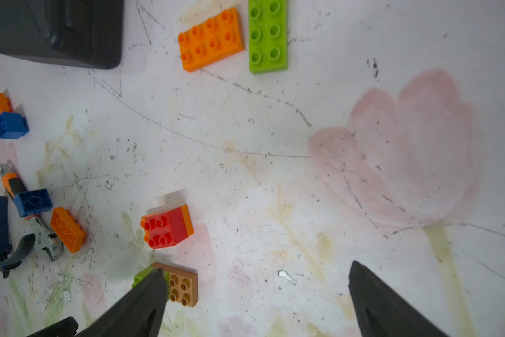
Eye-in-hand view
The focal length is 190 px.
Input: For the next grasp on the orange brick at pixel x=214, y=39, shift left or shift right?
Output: Left.
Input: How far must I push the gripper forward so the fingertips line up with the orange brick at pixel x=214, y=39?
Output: 13.8 cm.
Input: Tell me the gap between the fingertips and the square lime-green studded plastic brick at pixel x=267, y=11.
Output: 17.6 cm.
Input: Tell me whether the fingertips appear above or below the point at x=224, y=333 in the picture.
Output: Above.
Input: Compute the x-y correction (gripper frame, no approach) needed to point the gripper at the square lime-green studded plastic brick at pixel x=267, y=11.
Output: Right by 0.7 cm, up by 12.3 cm.
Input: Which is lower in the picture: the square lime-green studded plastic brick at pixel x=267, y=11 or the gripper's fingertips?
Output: The gripper's fingertips.
